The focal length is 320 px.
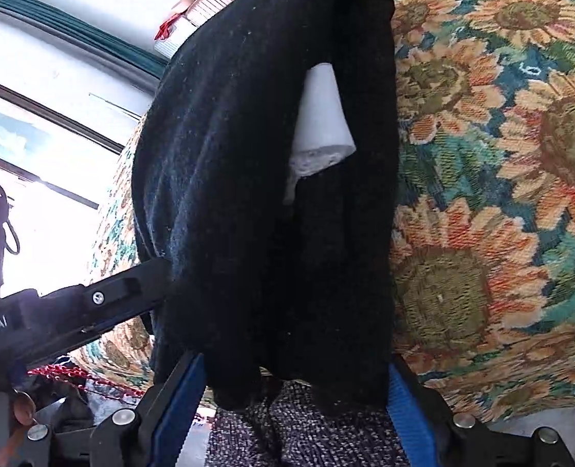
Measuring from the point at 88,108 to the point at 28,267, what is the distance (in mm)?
1425

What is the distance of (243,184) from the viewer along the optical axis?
4.66 inches

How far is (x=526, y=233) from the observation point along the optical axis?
0.132 meters

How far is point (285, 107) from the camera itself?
120mm

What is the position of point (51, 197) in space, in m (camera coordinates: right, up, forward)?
(-1.944, 0.363, 2.068)

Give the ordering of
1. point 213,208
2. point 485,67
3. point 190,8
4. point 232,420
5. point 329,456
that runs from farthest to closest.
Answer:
point 190,8
point 232,420
point 329,456
point 485,67
point 213,208

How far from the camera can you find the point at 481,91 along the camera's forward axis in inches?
6.43

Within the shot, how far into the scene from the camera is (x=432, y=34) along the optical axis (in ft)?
0.684

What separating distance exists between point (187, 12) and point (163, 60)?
0.697 m

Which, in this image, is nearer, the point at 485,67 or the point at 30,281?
the point at 485,67

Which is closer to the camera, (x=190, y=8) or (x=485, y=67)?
(x=485, y=67)

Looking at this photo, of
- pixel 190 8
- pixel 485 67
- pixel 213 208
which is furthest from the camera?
pixel 190 8

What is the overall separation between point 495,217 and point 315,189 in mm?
103

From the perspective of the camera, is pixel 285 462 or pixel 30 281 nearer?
pixel 285 462

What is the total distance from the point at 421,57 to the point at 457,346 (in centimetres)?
21.4

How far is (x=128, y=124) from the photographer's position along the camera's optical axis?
237.6 centimetres

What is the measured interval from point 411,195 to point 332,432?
0.943 feet

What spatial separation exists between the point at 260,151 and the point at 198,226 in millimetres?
37

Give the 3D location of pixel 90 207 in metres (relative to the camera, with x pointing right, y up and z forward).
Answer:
(-1.658, 0.264, 2.299)

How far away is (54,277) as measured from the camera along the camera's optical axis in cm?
212.5

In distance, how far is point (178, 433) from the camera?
0.261 feet

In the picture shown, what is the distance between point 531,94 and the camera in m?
0.137

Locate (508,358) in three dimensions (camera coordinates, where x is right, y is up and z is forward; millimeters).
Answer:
(151, -80, 162)
